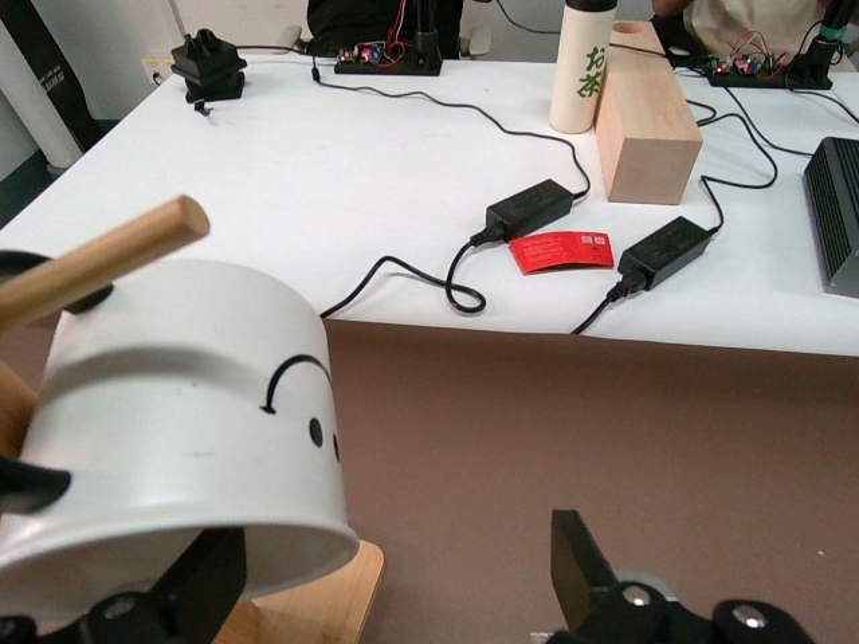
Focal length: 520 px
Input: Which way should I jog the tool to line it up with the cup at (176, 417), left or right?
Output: left
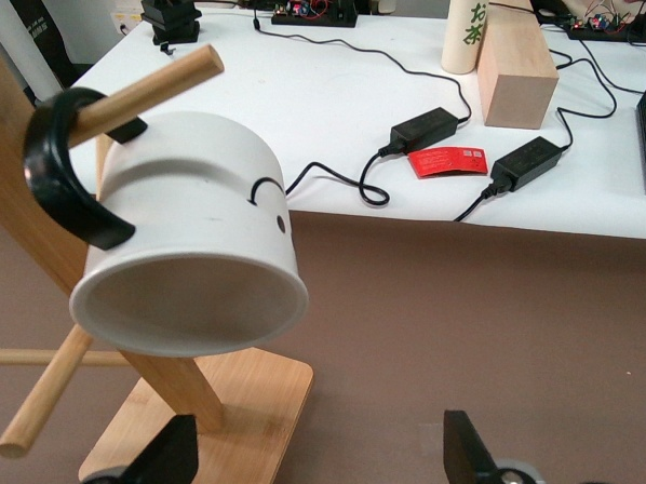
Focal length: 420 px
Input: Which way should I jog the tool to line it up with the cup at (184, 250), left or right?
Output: left
